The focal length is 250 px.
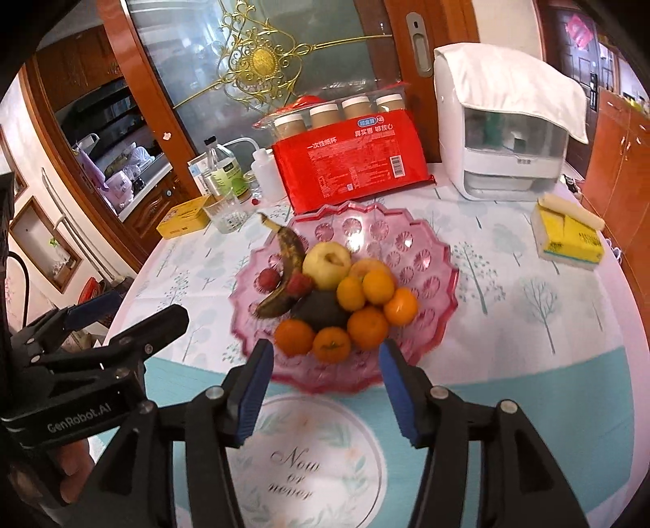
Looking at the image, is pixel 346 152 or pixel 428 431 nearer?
pixel 428 431

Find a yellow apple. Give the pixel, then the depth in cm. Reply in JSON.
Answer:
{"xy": [327, 264], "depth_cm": 31.3}

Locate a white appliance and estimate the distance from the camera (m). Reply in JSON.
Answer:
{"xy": [504, 142], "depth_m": 0.291}

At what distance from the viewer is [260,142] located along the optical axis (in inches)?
23.29

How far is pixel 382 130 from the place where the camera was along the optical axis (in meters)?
0.389

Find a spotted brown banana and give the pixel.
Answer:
(286,269)

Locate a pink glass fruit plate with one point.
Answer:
[427,264]

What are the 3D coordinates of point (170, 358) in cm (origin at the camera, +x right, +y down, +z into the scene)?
(-27.3, 13.8, 35.7)

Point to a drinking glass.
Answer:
(226,213)

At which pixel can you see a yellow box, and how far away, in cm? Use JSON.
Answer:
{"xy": [183, 217], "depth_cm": 57.9}

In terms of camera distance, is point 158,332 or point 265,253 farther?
point 265,253

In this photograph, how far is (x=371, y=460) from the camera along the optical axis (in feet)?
0.686

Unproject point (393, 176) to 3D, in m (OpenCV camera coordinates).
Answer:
(0.129, -0.196, 0.434)

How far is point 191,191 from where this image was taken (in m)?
0.722

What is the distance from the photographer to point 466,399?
0.221 m

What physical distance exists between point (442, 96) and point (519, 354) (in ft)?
1.404

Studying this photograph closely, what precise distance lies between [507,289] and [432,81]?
1.512ft

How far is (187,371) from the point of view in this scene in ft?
1.093

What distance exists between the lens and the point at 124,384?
60mm

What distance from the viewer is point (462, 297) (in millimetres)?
299

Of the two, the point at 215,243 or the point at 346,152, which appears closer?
the point at 346,152

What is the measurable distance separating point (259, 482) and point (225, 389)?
0.241 meters

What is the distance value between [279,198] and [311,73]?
0.323m
